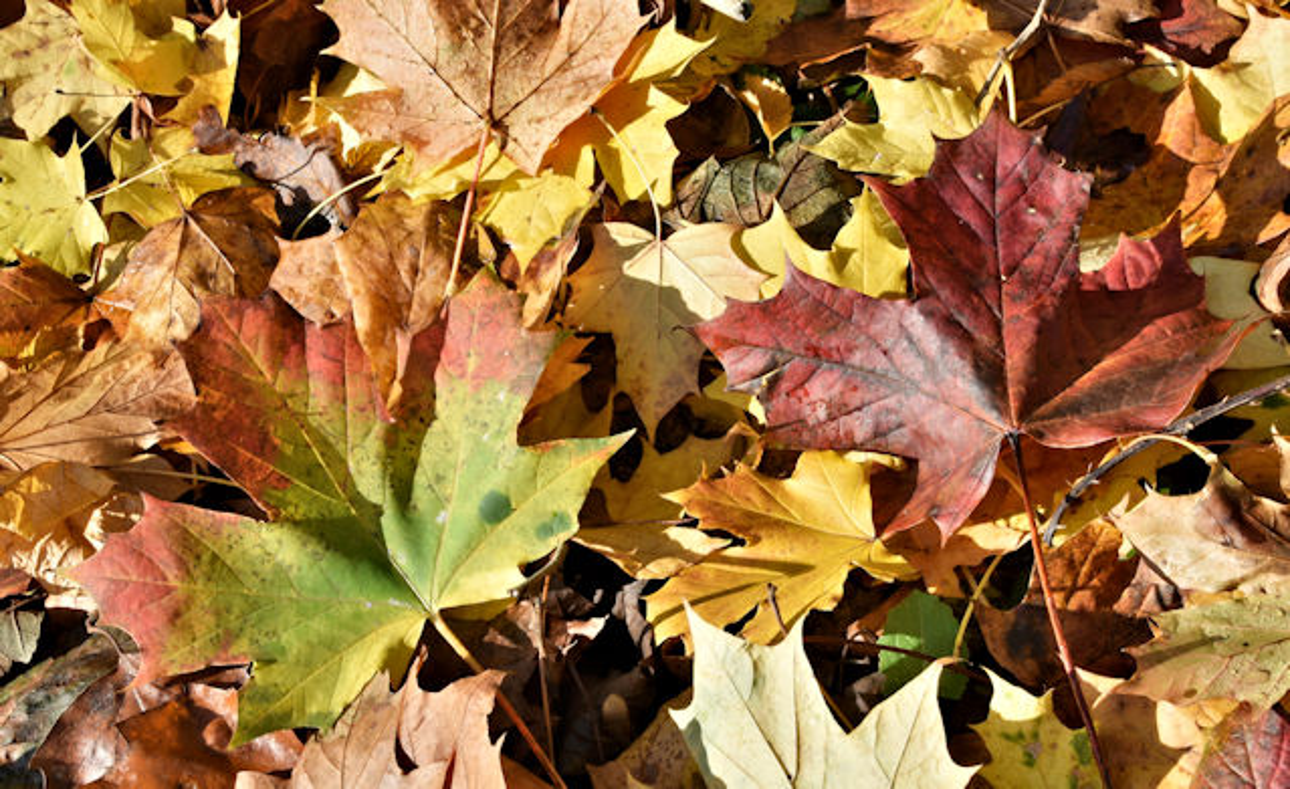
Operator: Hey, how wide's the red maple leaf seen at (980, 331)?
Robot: 13.5 cm
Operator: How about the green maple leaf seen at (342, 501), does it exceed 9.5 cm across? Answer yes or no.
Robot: yes
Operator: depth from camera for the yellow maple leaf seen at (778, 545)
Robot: 47.6 cm
